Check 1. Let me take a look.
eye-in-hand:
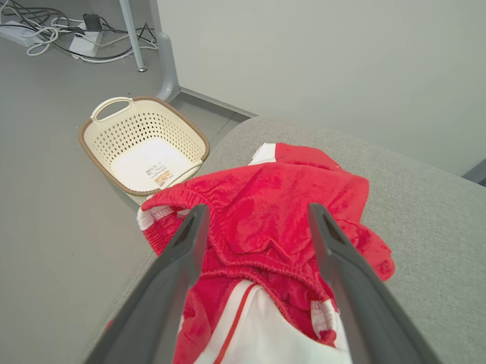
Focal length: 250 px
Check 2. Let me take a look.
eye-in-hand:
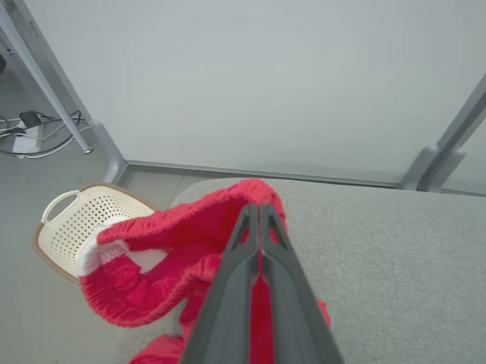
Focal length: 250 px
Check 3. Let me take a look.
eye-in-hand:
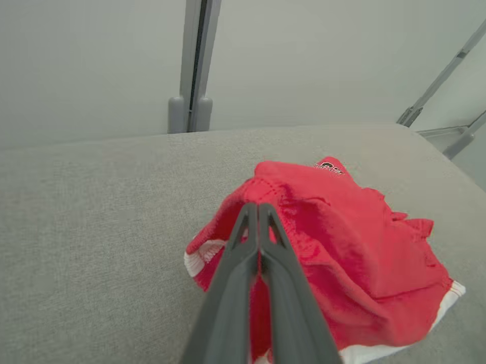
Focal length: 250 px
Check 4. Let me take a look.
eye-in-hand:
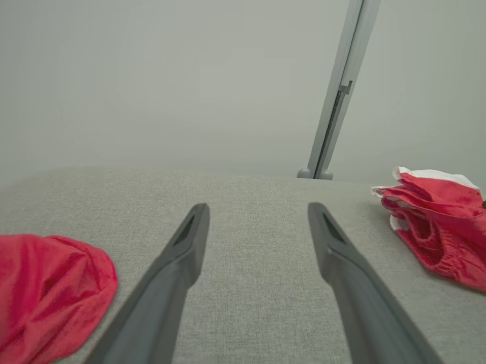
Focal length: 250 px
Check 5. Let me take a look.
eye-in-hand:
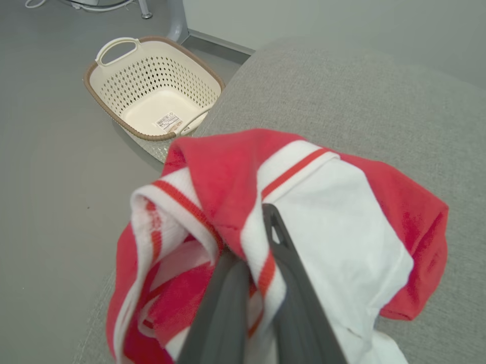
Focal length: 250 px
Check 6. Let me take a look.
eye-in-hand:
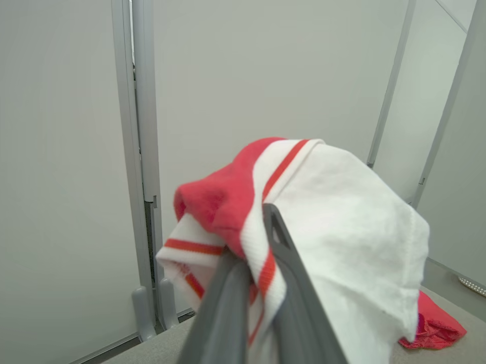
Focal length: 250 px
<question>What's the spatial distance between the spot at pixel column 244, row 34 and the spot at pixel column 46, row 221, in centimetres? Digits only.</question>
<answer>60.4</answer>
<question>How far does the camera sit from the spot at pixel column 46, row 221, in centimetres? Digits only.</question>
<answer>50.6</answer>
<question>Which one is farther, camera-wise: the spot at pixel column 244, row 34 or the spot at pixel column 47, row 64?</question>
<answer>spot at pixel column 244, row 34</answer>
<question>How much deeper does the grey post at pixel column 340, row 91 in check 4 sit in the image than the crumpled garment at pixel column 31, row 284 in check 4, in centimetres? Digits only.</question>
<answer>48.7</answer>
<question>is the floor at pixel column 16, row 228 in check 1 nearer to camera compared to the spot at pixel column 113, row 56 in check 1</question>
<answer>Yep</answer>
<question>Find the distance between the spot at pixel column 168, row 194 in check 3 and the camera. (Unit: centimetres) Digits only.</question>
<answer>27.0</answer>
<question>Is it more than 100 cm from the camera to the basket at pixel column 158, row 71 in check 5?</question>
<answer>Nope</answer>
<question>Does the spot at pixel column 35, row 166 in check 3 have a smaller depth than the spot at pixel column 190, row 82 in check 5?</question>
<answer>Yep</answer>
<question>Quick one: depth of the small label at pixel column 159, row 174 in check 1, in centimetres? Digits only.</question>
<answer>74.6</answer>
